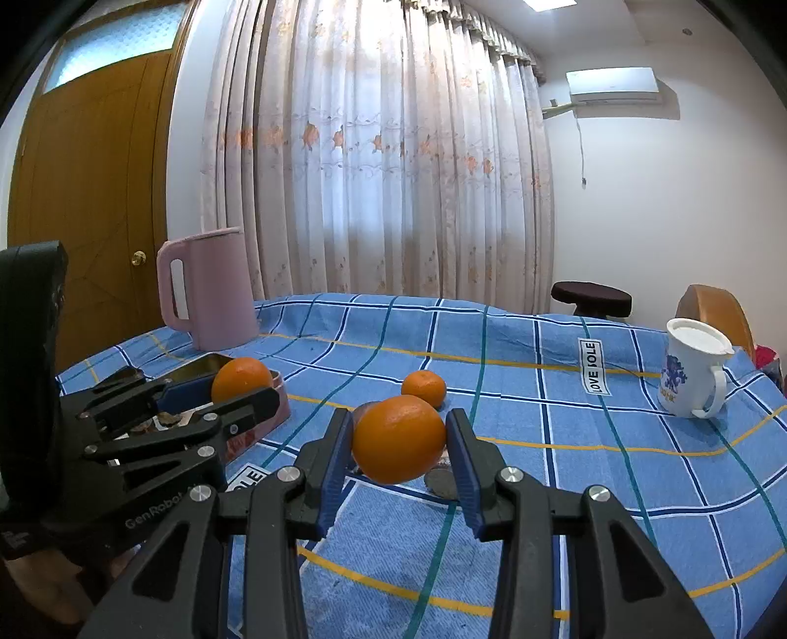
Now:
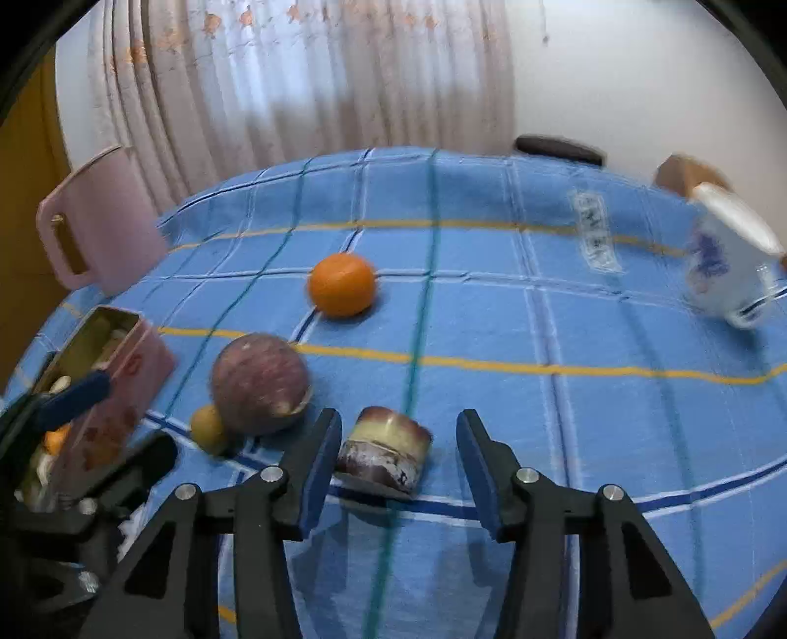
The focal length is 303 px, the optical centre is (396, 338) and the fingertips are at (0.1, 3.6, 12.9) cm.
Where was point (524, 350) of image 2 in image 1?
[533, 436]
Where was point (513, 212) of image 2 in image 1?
[537, 354]
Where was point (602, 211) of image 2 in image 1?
[599, 353]
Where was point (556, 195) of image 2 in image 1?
[568, 342]
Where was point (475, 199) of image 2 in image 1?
[512, 345]
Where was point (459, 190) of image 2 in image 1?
[501, 337]
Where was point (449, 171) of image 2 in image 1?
[496, 323]
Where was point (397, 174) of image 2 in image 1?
[459, 322]
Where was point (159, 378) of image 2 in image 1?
[278, 420]
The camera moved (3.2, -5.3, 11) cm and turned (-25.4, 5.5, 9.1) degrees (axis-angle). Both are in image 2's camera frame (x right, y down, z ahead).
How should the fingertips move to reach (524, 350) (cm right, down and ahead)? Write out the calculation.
In image 1: (533, 436)
Lens distortion: too large to triangulate
Depth ≈ 16.1 cm
Right of the camera ≈ 7.2 cm
Down from the camera ≈ 0.7 cm
Offset = (right, down, depth) - fingertips = (7.2, 0.7, 16.1) - (0.1, 3.6, 12.9) = (7.1, -2.9, 3.2) cm
Between the fingers? no
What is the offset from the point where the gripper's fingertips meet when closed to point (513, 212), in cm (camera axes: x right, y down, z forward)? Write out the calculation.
In image 1: (537, 354)
Lens distortion: too large to triangulate
Depth ≈ 24.7 cm
Right of the camera ≈ 10.8 cm
Down from the camera ≈ -11.7 cm
Offset = (right, down, depth) - fingertips = (10.8, -11.7, 24.7) - (0.1, 3.6, 12.9) = (10.7, -15.3, 11.8) cm
Between the fingers? no
